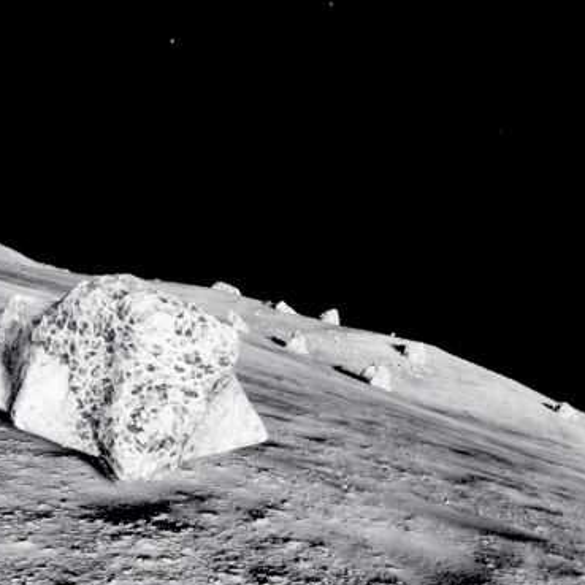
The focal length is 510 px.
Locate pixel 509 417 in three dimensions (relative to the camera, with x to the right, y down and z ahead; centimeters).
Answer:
(2527, 1469, 5582)

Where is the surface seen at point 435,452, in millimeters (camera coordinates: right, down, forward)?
(2725, 3067, 9203)

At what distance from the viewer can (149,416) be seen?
3.25m

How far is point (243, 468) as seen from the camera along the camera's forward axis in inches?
184

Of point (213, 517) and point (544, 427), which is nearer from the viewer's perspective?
point (213, 517)

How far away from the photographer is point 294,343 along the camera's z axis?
178ft

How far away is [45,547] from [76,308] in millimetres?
1474

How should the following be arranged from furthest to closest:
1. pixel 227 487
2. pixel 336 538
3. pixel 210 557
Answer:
pixel 227 487
pixel 336 538
pixel 210 557

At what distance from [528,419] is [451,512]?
6254 centimetres

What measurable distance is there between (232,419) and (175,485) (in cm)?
65

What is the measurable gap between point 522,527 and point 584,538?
93 centimetres

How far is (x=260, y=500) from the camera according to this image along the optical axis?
156 inches

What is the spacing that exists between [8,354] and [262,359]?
2018cm

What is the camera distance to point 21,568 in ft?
8.02

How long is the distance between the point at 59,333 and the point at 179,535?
5.00 feet

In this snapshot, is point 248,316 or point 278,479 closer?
point 278,479

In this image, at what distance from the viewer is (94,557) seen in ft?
8.74

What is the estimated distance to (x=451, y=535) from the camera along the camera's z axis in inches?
162

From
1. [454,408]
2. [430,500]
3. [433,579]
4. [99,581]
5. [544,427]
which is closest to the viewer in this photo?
[99,581]

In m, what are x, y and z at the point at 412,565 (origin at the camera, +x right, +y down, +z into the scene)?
(0.85, 1.93, 3.37)

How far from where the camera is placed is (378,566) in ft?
10.6

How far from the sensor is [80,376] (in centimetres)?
333

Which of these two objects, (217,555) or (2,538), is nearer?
(2,538)
